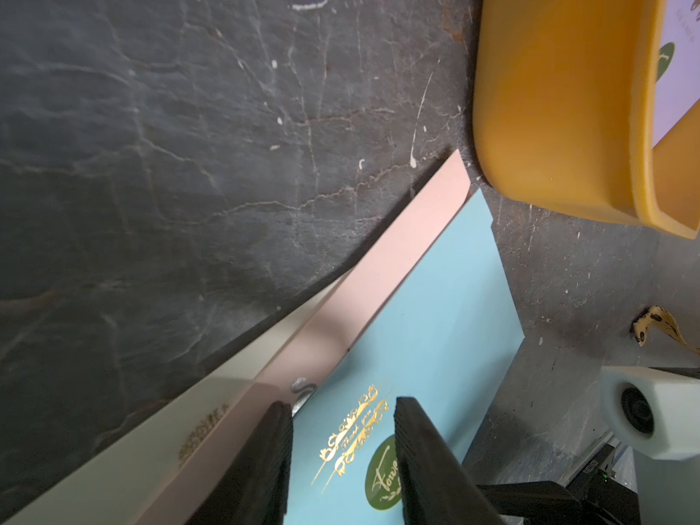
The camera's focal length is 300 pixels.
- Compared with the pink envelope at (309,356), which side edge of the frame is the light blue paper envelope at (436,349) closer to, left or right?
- Right
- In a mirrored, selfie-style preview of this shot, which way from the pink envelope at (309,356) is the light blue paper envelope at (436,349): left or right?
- Left
